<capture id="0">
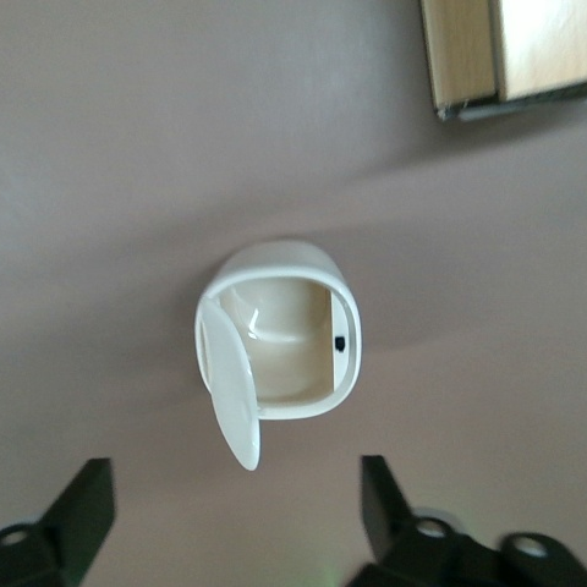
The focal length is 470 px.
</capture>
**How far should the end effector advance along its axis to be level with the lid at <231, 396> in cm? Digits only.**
22.1

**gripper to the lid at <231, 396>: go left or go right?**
left

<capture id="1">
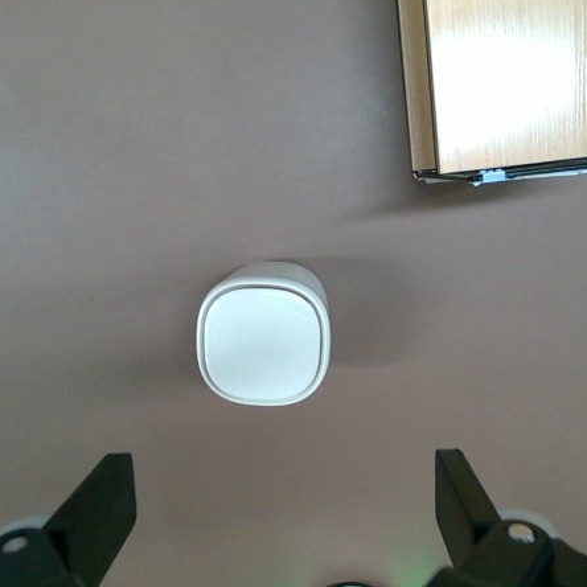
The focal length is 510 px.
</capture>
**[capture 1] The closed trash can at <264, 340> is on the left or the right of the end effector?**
left

